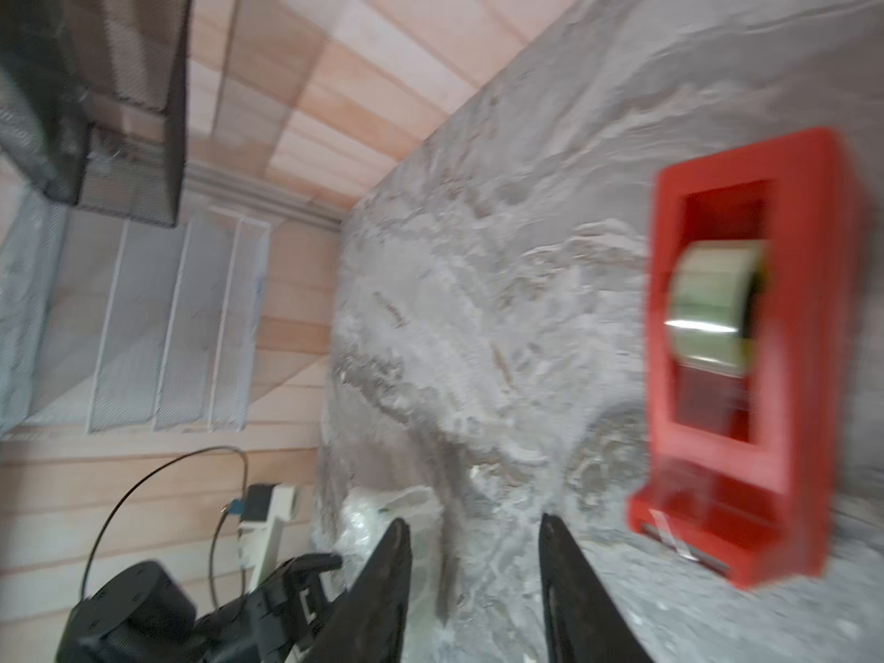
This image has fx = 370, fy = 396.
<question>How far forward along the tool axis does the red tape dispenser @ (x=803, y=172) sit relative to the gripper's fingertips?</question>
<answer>72 mm</answer>
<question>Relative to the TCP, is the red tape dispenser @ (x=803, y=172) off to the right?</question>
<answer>Yes</answer>
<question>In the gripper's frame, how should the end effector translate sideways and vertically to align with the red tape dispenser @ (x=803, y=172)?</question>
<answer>Right by 109 mm, up by 76 mm</answer>
